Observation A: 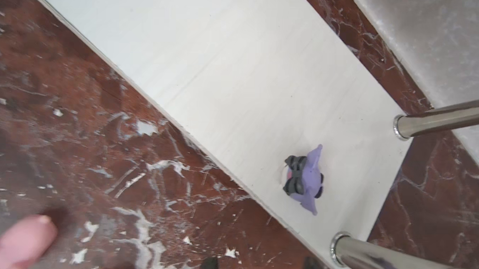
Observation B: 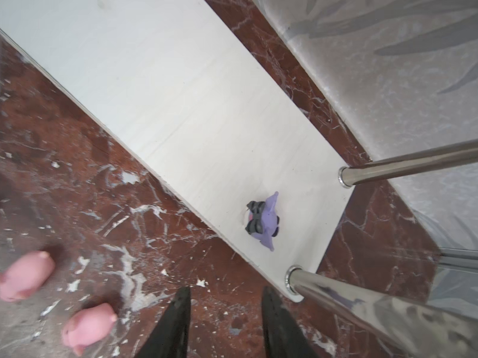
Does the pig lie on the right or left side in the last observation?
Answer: Left
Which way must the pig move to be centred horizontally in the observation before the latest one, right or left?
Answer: Right
